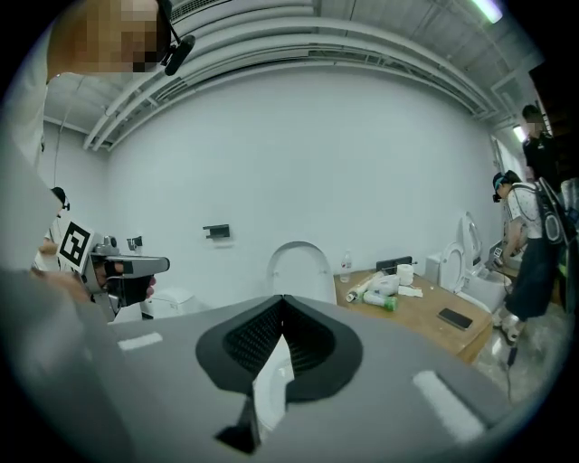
- How far back from the lens is point (238, 116)?
- 88.2 centimetres
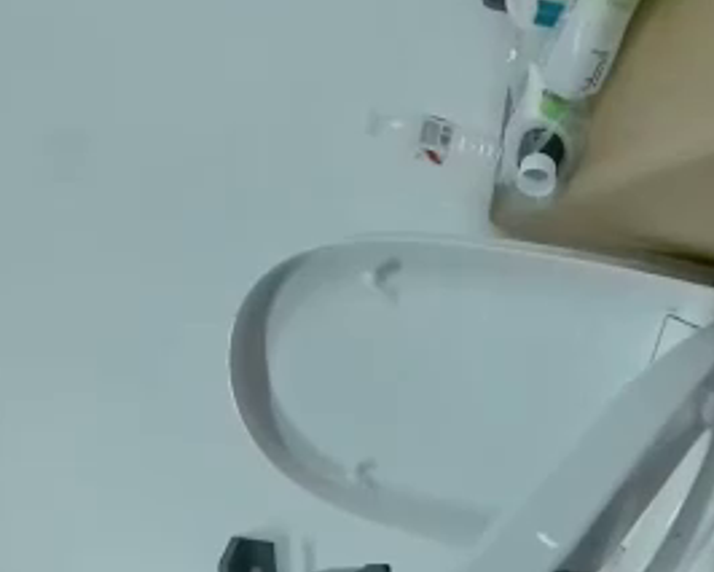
- How far back from the lens is point (412, 436)?
- 46.6 centimetres
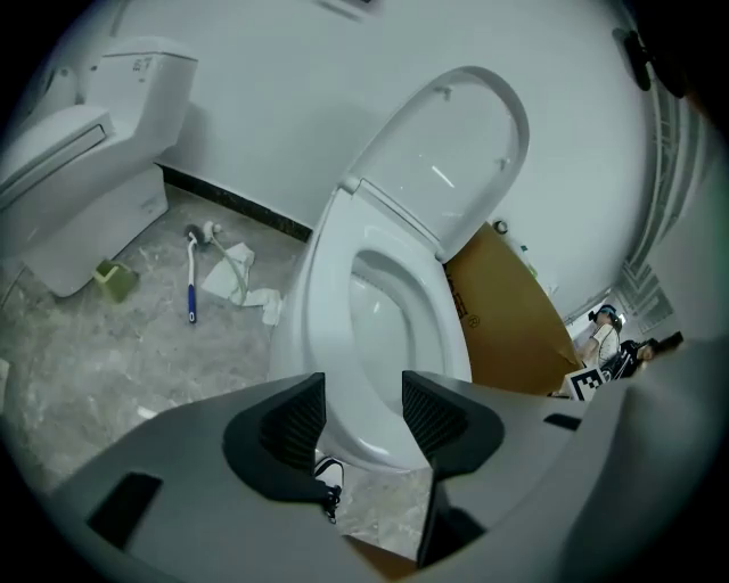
- How far back from the lens is point (232, 274)?
- 53.2 centimetres
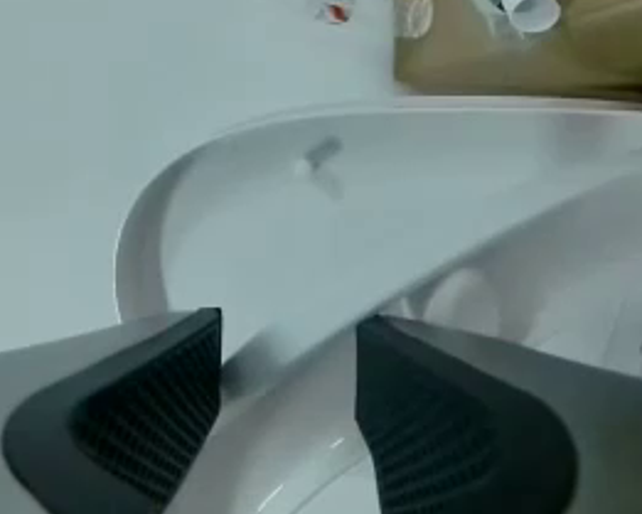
- How far back from the lens is point (507, 3)?
- 18.2 centimetres
